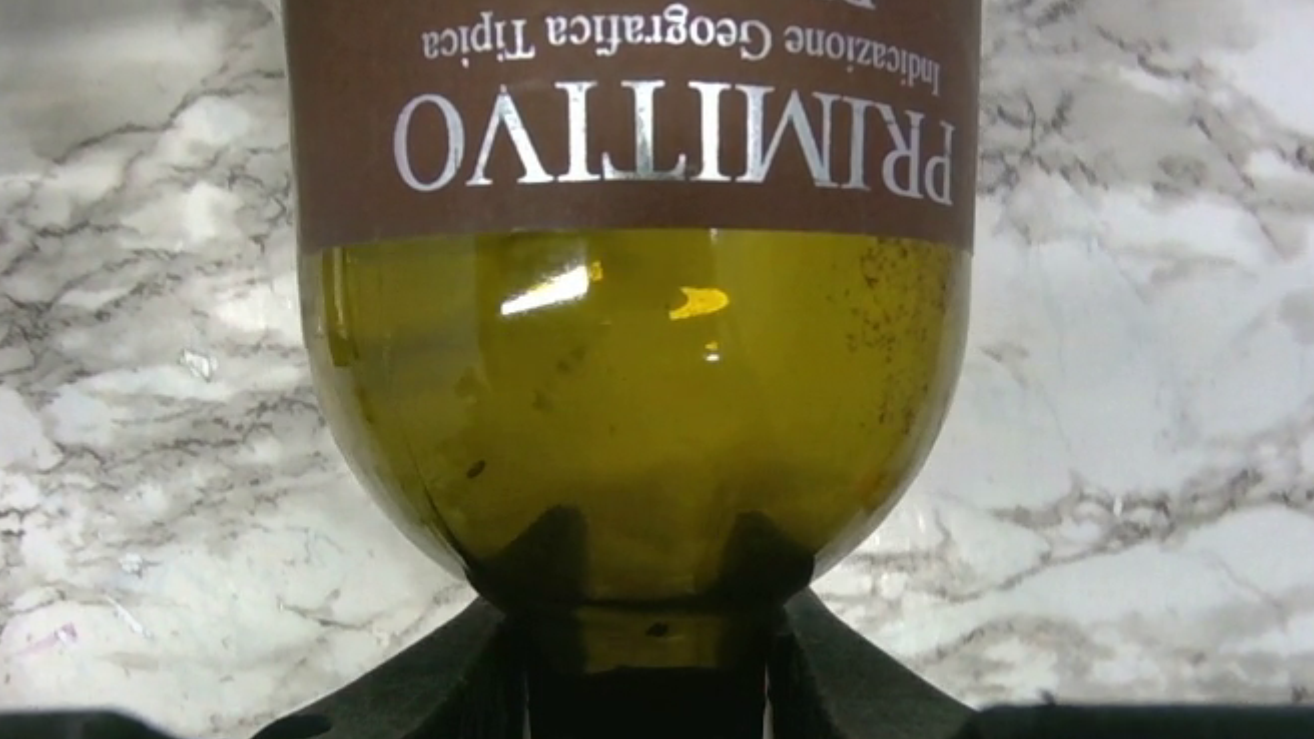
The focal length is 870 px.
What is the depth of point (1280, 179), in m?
0.25
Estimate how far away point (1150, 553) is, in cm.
27.0
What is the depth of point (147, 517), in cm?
27.1
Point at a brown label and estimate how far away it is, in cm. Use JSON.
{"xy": [529, 95], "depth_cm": 7.9}
